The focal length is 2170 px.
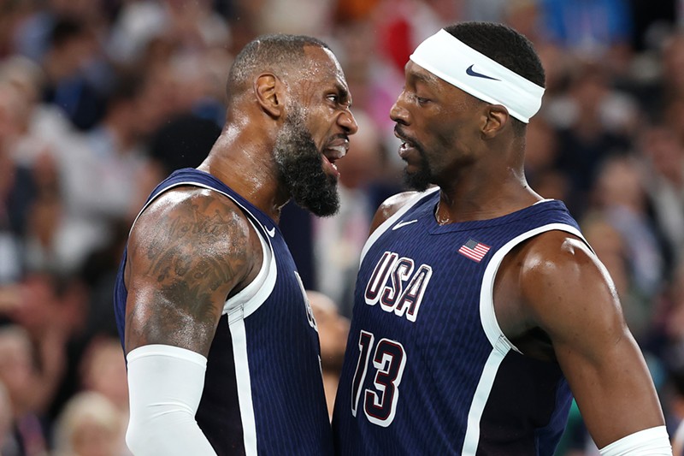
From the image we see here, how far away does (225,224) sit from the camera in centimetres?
670

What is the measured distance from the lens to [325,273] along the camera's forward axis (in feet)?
48.6

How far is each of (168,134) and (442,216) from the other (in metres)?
7.67

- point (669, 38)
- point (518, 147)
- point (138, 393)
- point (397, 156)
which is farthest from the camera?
point (669, 38)

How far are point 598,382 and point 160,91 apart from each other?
34.5 feet

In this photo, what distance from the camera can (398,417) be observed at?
7.27 meters

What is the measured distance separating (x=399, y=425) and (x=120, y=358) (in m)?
5.75

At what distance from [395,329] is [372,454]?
44 cm

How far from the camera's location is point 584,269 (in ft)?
21.9

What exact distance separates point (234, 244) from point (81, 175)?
9.06m

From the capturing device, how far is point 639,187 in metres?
19.0

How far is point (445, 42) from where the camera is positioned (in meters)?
7.59

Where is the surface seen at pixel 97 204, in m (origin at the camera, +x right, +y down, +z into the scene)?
(-1.75, -0.17, 15.52)

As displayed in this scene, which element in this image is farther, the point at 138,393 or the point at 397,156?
the point at 397,156

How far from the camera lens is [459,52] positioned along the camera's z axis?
7500 millimetres

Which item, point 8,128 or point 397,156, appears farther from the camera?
point 397,156

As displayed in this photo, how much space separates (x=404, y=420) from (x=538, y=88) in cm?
126

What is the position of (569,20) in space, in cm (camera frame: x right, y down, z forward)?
(240, -218, 2281)

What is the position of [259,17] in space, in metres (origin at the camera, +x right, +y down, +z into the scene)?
(-0.74, -1.88, 19.33)

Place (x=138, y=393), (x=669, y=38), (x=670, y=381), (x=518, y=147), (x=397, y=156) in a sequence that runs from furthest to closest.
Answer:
1. (x=669, y=38)
2. (x=397, y=156)
3. (x=670, y=381)
4. (x=518, y=147)
5. (x=138, y=393)

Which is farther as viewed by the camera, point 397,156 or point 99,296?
point 397,156

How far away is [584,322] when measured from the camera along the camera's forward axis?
6.53m

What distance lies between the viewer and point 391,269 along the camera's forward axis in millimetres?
7672
